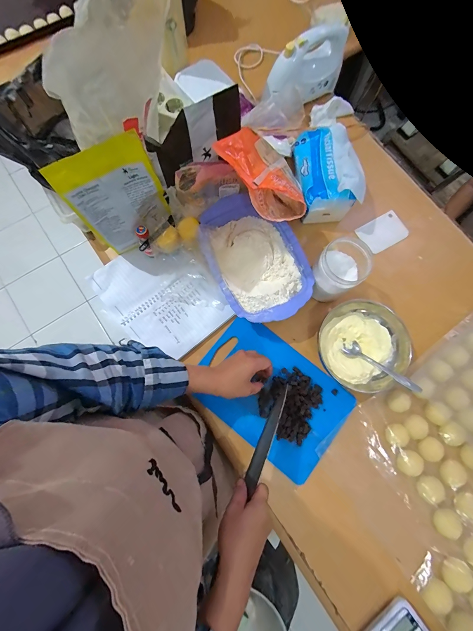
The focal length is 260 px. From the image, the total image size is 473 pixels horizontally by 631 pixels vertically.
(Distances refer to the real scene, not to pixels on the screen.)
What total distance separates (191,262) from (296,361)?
0.980 feet

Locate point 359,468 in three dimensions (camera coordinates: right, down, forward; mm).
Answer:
(242, 300, 504)

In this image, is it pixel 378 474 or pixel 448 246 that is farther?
pixel 448 246

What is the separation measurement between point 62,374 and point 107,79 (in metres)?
0.336

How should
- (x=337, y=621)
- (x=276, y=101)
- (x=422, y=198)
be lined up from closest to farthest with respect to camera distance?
1. (x=337, y=621)
2. (x=276, y=101)
3. (x=422, y=198)

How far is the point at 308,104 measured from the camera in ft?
2.207

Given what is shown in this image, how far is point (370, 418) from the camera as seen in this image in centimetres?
51.2

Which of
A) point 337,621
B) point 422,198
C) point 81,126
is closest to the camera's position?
point 81,126

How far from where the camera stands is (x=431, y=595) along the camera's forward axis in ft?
1.431

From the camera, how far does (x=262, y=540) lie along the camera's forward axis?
33.8 cm

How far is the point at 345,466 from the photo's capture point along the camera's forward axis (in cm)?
50.8

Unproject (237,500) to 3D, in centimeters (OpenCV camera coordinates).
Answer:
(0.2, 25.9, 35.9)

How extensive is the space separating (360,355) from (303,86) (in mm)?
650

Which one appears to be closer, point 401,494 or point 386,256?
point 401,494

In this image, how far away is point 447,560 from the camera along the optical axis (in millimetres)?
457

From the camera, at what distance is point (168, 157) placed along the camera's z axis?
456mm

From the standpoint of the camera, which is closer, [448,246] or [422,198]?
[448,246]

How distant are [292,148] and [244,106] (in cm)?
14.8

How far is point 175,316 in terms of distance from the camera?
0.538m

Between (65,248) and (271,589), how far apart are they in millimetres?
1639

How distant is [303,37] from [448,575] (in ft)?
3.558

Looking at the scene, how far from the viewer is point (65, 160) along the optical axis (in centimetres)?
38.5

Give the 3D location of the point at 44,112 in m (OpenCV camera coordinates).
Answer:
(-0.367, -0.387, 0.490)
